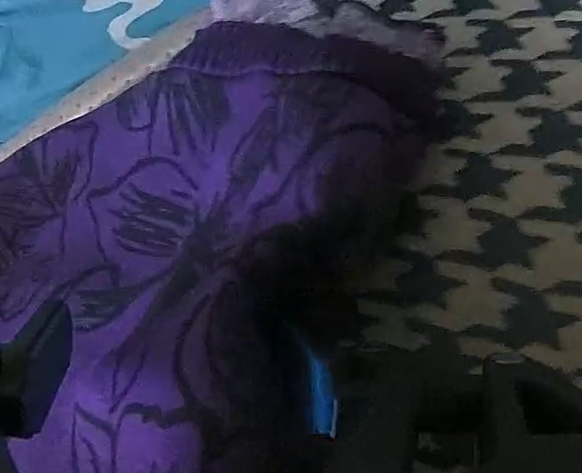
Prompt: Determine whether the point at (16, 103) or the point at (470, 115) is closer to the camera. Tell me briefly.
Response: The point at (470, 115).

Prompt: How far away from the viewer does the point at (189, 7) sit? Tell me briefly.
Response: Looks like 11.8 inches.

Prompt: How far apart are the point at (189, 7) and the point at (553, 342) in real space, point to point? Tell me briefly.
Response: ~9.6 inches

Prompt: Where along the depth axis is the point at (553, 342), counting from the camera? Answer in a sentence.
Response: The depth is 5.4 inches.

